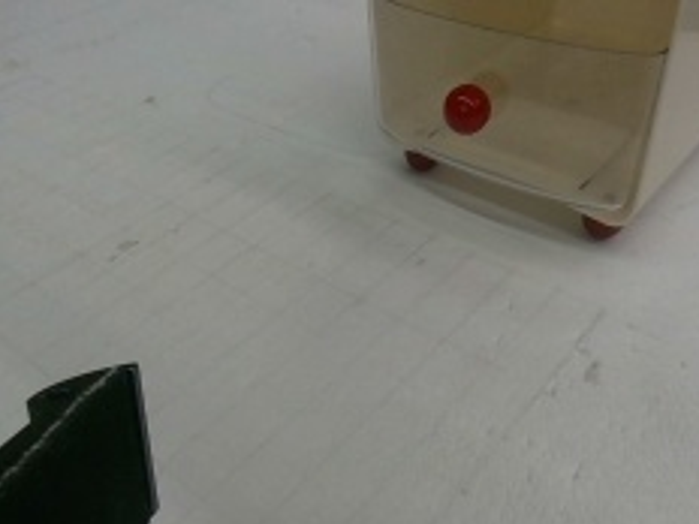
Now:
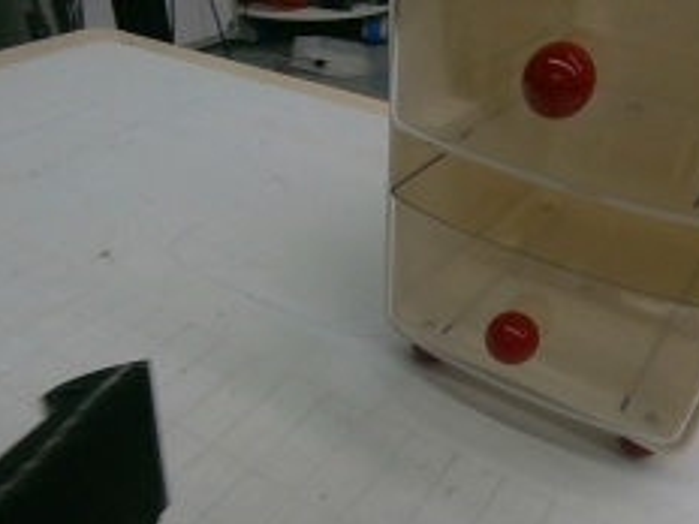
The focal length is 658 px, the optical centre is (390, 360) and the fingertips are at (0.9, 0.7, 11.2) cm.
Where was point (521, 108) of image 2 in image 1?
out of view
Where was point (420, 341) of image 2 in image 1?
[410, 145]
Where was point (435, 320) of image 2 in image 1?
[425, 128]
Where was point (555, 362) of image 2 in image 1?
[523, 154]
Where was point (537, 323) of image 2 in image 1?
[490, 95]
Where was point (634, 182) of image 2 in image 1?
out of view
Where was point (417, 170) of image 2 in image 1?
out of view
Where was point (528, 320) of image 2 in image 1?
[481, 92]
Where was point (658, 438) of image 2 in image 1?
[606, 205]
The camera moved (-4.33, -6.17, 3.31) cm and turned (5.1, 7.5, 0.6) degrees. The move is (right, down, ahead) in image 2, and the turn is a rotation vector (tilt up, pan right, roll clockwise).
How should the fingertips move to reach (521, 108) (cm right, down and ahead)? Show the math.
In image 1: out of view, so can't triangulate
Estimated depth ~ 18.6 cm
Right of the camera = (x - centre x) * depth / focal length = (521 - 390) * 18.6 / 658 = 3.7 cm
Down from the camera = (y - centre y) * depth / focal length = (108 - 360) * 18.6 / 658 = -7.1 cm
From the fingertips = (right, down, depth) - fingertips = (3.7, -7.1, 18.6) - (0.9, 0.7, 11.2) = (2.8, -7.8, 7.4) cm
Is that point where the fingertips would close? no
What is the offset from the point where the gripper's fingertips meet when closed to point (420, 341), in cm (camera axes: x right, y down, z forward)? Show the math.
In image 1: (410, 145)
Lens distortion: small
With the camera's turn undone = (410, 145) rotated by (-5.1, -7.5, -0.6) degrees = (322, 208)
Parallax in y = 208 - 341 = -133 px
Pixels from centre = 208 - 360 = -152 px
Depth = (focal length * move down - pixels from centre * move ahead) / parallax = (658 * (-6.17) - (-152) * 3.31) / (-133) = (-4059.86 - (-503.12)) / (-133) = -3556.74 / (-133) = 26.7 cm
Right of the camera = (x - centre x) * depth / focal length = (420 - 390) * 26.7 / 658 = 1.2 cm
Down from the camera = (y - centre y) * depth / focal length = (341 - 360) * 26.7 / 658 = -0.8 cm
From the fingertips = (right, down, depth) - fingertips = (1.2, -0.8, 26.7) - (0.9, 0.7, 11.2) = (0.3, -1.5, 15.5) cm
Is that point where the fingertips would close? no
